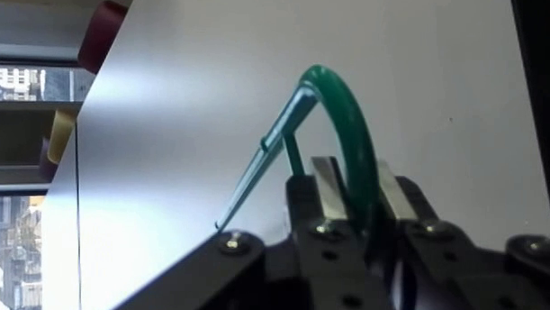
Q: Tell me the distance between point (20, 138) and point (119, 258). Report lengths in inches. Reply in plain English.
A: The real-world distance between point (20, 138) and point (119, 258) is approximately 94.9 in.
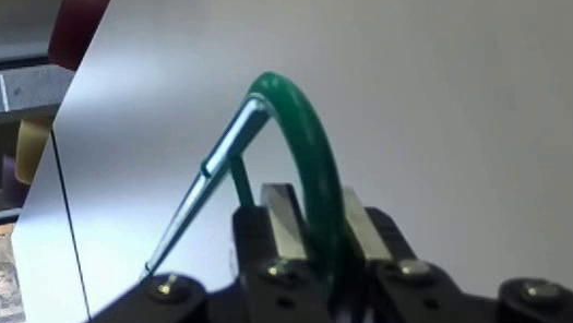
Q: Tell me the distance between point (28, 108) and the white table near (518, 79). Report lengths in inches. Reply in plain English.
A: The real-world distance between point (28, 108) and the white table near (518, 79) is approximately 139.6 in.
